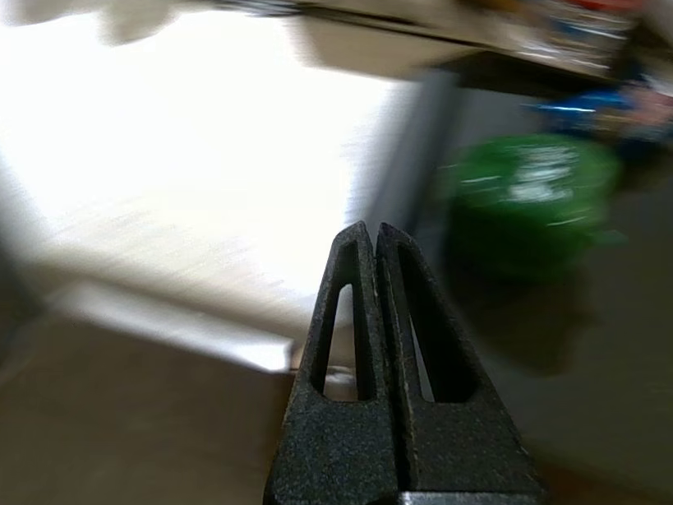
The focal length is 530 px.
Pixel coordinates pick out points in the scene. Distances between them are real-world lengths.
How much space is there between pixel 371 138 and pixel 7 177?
24.2 cm

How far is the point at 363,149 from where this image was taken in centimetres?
36.8

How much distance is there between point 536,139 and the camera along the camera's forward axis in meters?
0.29

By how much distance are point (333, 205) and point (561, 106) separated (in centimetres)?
15.9

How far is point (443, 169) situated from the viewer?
13.91 inches

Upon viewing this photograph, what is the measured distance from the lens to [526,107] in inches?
15.55

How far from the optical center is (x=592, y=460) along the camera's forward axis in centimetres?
26.4

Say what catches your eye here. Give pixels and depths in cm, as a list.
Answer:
- green container [532,197]: 26.3 cm

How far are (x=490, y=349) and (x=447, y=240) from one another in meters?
0.07

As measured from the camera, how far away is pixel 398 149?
0.34 metres

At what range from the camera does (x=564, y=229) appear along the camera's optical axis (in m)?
0.26

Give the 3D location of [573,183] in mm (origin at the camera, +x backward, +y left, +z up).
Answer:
(-267, -119, 35)

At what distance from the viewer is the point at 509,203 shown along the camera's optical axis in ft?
0.86

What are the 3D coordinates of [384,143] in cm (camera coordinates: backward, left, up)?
(-37.2, -3.3, 7.6)

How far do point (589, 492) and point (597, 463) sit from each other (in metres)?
0.01
